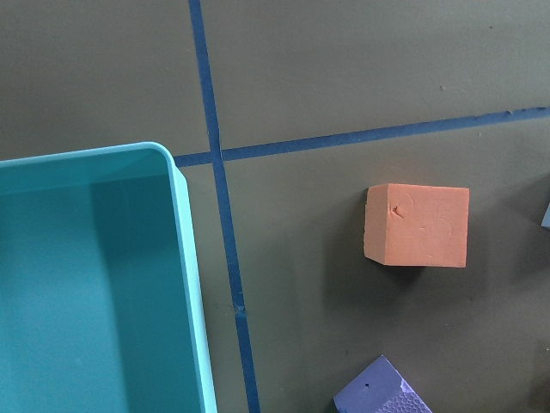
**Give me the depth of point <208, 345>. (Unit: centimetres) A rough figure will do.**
Roughly 35cm from the viewpoint.

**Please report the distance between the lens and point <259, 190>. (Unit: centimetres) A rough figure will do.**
35cm or so.

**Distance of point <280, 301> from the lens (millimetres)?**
Estimated at 350mm.

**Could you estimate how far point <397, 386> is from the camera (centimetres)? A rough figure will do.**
31cm from the camera.

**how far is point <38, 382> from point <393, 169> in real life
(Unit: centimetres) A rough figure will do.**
They're about 36cm apart.

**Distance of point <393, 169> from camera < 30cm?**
No.

